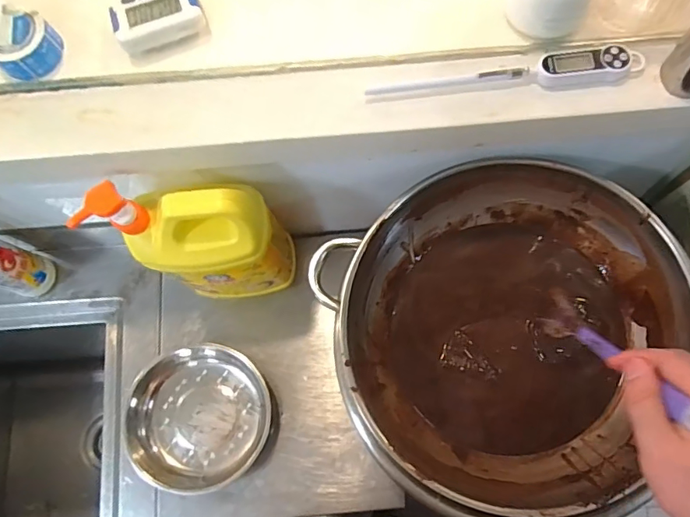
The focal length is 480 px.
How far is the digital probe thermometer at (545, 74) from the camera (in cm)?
43.6
